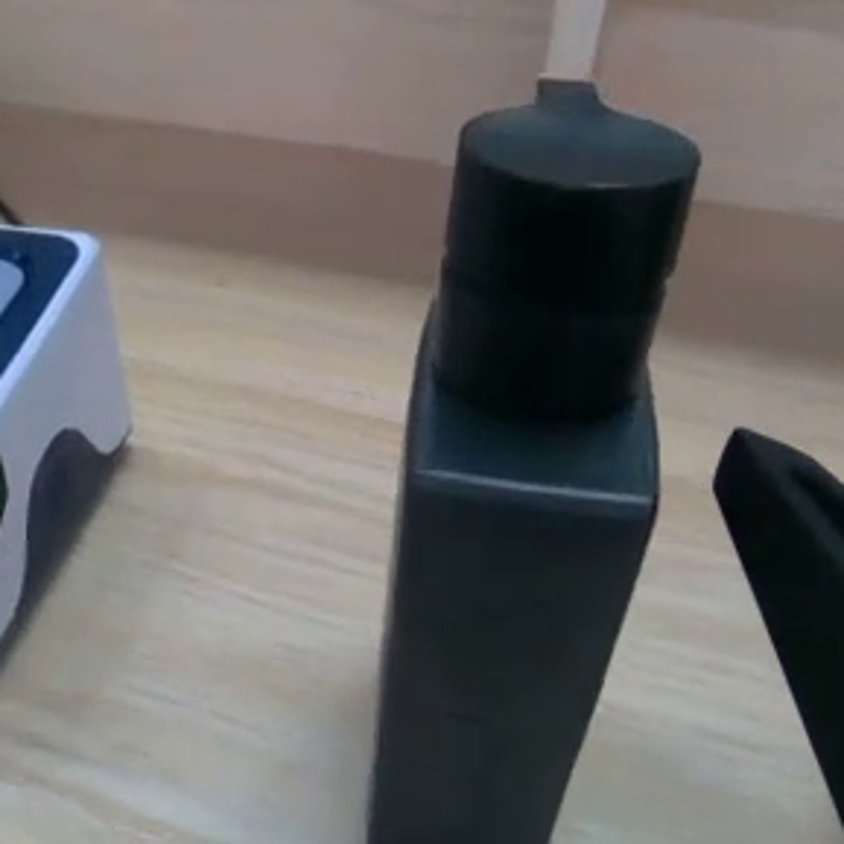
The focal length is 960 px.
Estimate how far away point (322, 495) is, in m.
0.29
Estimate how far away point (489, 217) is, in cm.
11.5
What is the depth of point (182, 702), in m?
0.24
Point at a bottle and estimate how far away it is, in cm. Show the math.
Position in the image: (530, 422)
Edge pixels: (400, 470), (655, 502)
Apparent size = sqrt((655 - 400)^2 + (502 - 470)^2) = 257 px
Real size ≈ 3.3 cm
Depth = focal length * real size / apparent size = 960 * 3.3 / 257 = 12.3 cm
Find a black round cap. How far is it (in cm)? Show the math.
Position in the image: (576, 173)
Edge pixels: (447, 225), (666, 277)
Apparent size = sqrt((666 - 447)^2 + (277 - 225)^2) = 225 px
Real size ≈ 2.7 cm
Depth = focal length * real size / apparent size = 960 * 2.7 / 225 = 11.5 cm
